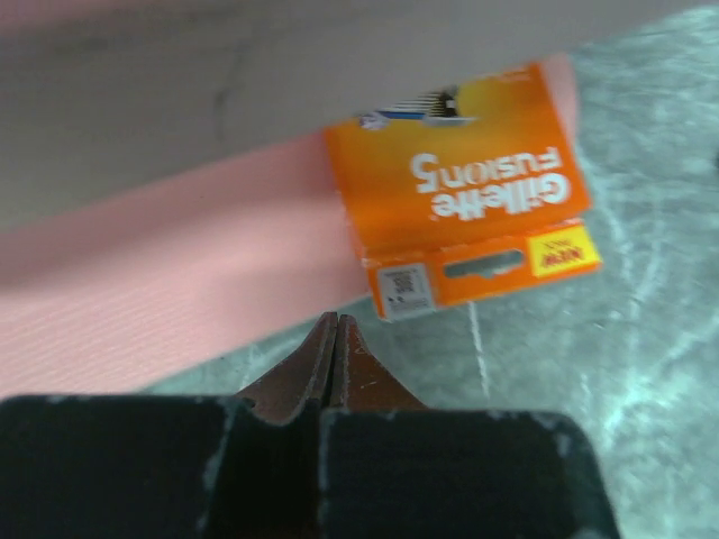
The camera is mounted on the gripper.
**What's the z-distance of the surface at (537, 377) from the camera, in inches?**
Approximately 8.6in.

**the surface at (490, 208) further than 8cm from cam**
Yes.

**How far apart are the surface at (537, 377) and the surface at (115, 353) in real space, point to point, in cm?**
Approximately 19.2cm.

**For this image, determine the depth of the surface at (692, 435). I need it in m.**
Approximately 0.223m.

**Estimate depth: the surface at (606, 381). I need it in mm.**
Approximately 223mm.

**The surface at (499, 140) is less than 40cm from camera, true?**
Yes.

